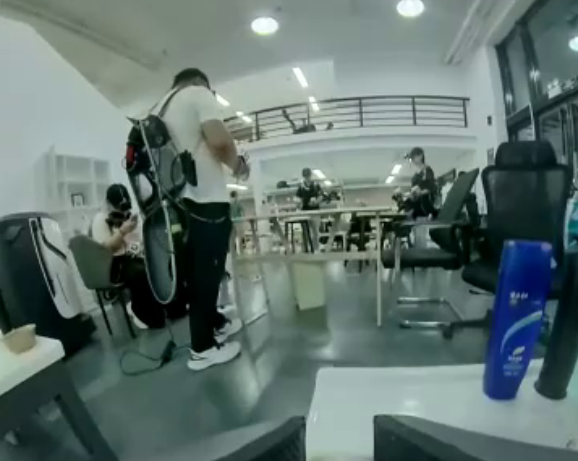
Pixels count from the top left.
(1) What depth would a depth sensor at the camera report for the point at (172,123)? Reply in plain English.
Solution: The point at (172,123) sits about 1083 mm away.
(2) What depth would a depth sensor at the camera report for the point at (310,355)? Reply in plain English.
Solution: The point at (310,355) sits about 1129 mm away.
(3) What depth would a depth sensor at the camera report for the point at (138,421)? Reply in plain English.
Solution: The point at (138,421) sits about 737 mm away.
